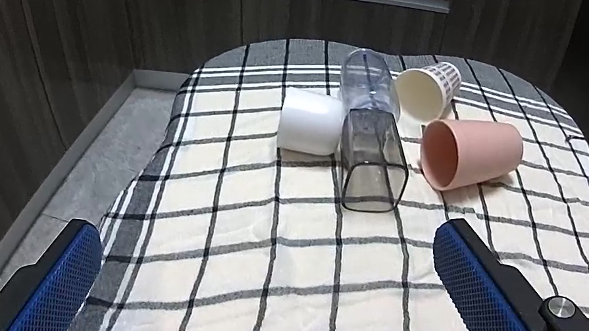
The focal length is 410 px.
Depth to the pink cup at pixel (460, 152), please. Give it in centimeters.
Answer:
Measured from the camera, the pink cup at pixel (460, 152) is 36.2 centimeters away.
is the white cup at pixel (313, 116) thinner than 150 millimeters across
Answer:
Yes.
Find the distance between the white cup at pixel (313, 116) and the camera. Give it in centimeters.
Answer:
The white cup at pixel (313, 116) sits 41.4 centimeters from the camera.
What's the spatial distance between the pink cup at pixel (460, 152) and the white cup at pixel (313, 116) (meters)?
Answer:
In the real scene, the pink cup at pixel (460, 152) and the white cup at pixel (313, 116) are separated by 0.154 meters, point to point.
